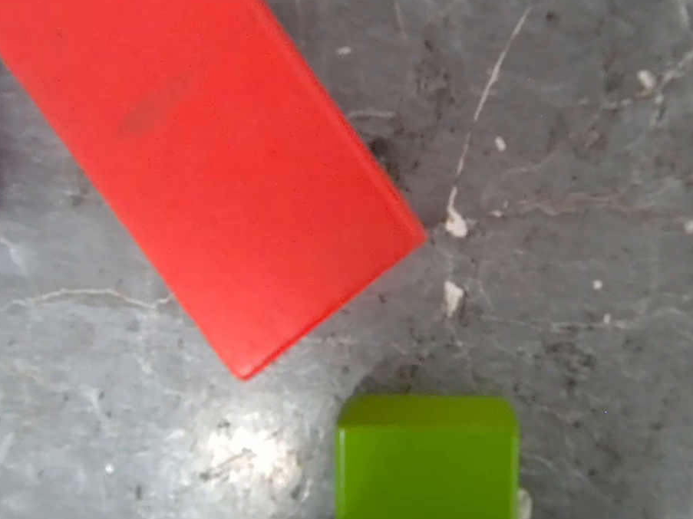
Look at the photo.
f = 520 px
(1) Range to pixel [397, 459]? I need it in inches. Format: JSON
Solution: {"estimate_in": 3.1}
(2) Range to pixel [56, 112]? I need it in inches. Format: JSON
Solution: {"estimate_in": 2.8}
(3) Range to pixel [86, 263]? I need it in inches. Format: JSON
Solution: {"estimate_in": 4.1}
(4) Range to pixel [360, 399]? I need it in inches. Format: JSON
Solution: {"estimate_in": 3.6}
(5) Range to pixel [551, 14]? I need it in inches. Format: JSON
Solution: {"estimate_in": 3.3}
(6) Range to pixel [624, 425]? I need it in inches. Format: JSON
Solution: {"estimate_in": 3.4}
